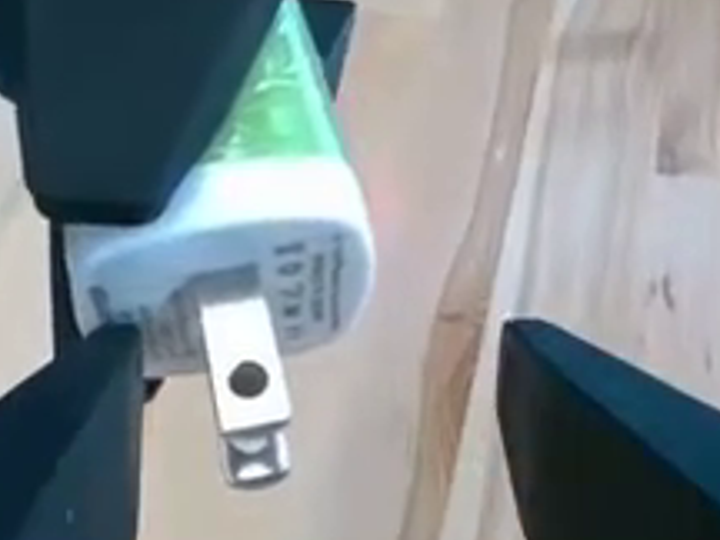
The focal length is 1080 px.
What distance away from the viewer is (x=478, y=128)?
395mm

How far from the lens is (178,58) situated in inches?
4.01

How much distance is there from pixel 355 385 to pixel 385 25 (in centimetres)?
17.2

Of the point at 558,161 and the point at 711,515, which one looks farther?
the point at 558,161

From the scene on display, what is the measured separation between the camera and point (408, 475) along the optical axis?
31.2cm

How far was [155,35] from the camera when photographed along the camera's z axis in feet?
0.335

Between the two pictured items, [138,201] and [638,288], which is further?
[638,288]

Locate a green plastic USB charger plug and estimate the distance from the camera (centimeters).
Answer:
(235, 211), 10.0 centimeters

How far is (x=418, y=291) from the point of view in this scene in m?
0.352

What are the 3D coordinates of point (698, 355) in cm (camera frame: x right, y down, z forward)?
(9.6, 2.4, 32.7)

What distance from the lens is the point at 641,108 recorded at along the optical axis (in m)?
0.392

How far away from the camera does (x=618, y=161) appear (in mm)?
377

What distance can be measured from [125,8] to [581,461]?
59mm

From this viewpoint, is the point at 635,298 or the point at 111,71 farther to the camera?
the point at 635,298

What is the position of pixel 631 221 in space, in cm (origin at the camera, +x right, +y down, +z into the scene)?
(8.6, -1.7, 36.1)

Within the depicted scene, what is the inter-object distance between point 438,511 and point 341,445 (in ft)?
0.112

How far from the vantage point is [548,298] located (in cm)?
34.5

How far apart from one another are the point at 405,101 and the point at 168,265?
0.316 m
